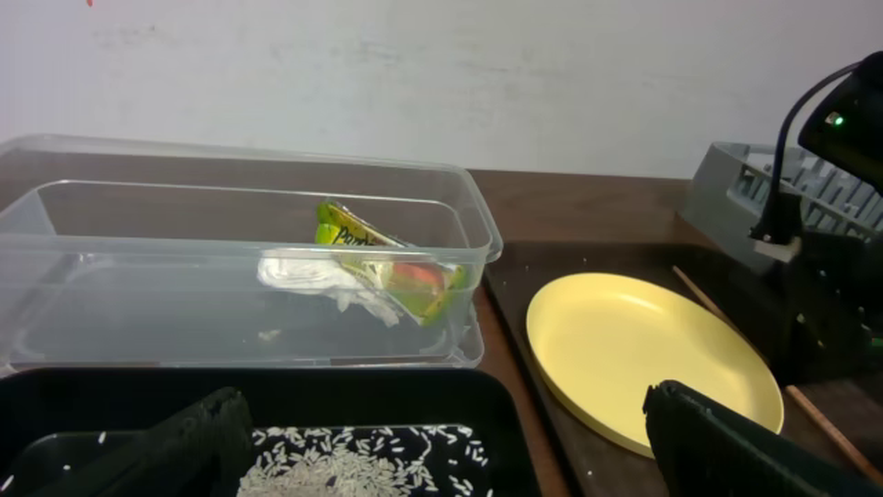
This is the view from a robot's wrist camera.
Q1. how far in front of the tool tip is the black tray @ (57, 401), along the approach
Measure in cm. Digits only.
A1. 10.2

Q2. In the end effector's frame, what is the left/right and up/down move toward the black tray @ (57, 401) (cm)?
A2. 20.2 to the left / 10.1 down

